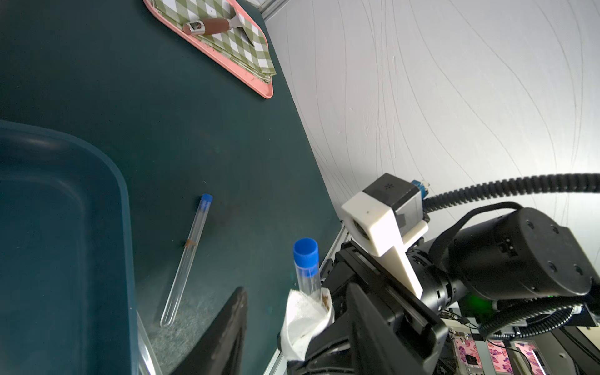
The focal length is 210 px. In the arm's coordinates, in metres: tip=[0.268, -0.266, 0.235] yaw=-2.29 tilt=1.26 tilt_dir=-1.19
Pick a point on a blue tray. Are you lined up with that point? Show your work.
Blue tray: at (67, 294)
Where the gripper would land if it went straight down: (140, 307)
Gap right in the image ≈ -0.035 m
Gap up in the image ≈ 0.009 m
Image right, in the arm's axes = (cos(yaw), sin(yaw)) = (cos(-2.29), sin(-2.29)) = (-0.659, -0.752)
Image up, in the arm's axes = (-sin(yaw), cos(yaw)) = (0.752, -0.659)
Move = gap right × image right + gap up × image up = -0.035 × (-0.659, -0.752) + 0.009 × (0.752, -0.659) = (0.030, 0.020) m
Goal = tip + move = (0.268, -0.266) + (0.030, 0.020) = (0.298, -0.246) m
Distance to move = √(0.030² + 0.020²) = 0.036 m
Lined up (within 0.02 m)? 0.036 ≥ 0.02, so no
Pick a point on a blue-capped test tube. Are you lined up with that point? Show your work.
Blue-capped test tube: at (176, 293)
Where the gripper would land if it went straight down: (140, 307)
Gap right in the image ≈ 0.061 m
Gap up in the image ≈ 0.017 m
Image right, in the arm's axes = (cos(yaw), sin(yaw)) = (cos(-2.29), sin(-2.29)) = (-0.659, -0.752)
Image up, in the arm's axes = (-sin(yaw), cos(yaw)) = (0.752, -0.659)
Move = gap right × image right + gap up × image up = 0.061 × (-0.659, -0.752) + 0.017 × (0.752, -0.659) = (-0.027, -0.057) m
Goal = tip + move = (0.268, -0.266) + (-0.027, -0.057) = (0.241, -0.323) m
Distance to move = √((-0.027)² + (-0.057)²) = 0.063 m
Lined up (within 0.02 m)? 0.063 ≥ 0.02, so no
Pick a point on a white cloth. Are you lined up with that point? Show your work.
White cloth: at (309, 317)
Where the gripper would land if it went straight down: (140, 307)
Gap right in the image ≈ 0.056 m
Gap up in the image ≈ -0.007 m
Image right, in the arm's axes = (cos(yaw), sin(yaw)) = (cos(-2.29), sin(-2.29)) = (-0.659, -0.752)
Image up, in the arm's axes = (-sin(yaw), cos(yaw)) = (0.752, -0.659)
Move = gap right × image right + gap up × image up = 0.056 × (-0.659, -0.752) + (-0.007) × (0.752, -0.659) = (-0.042, -0.037) m
Goal = tip + move = (0.268, -0.266) + (-0.042, -0.037) = (0.226, -0.303) m
Distance to move = √((-0.042)² + (-0.037)²) = 0.056 m
Lined up (within 0.02 m)? 0.056 ≥ 0.02, so no
